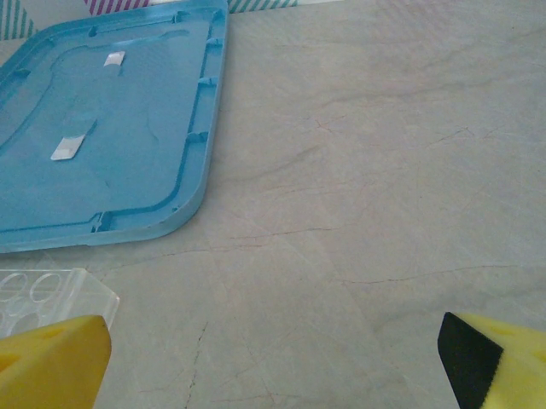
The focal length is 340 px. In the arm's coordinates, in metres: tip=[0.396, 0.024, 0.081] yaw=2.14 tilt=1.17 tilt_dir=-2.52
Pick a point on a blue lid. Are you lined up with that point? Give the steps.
Blue lid: pixel (111, 95)
Going straight down, the gripper lands at: (293, 388)
Error right in the picture ≈ -0.154 m
Error up in the picture ≈ 0.243 m
Picture right, in the arm's axes = (cos(yaw), sin(yaw)) = (cos(2.14), sin(2.14)) = (-0.539, 0.842)
Picture up, in the arm's axes = (-sin(yaw), cos(yaw)) = (-0.842, -0.539)
Move = error right · picture right + error up · picture up = -0.154 · (-0.539, 0.842) + 0.243 · (-0.842, -0.539) = (-0.122, -0.261) m
Goal = tip + move = (0.396, 0.024) + (-0.122, -0.261) = (0.274, -0.237) m
Length of the move = √((-0.122)² + (-0.261)²) = 0.288 m
Lined up (within 0.02 m)? 0.288 ≥ 0.02, so no
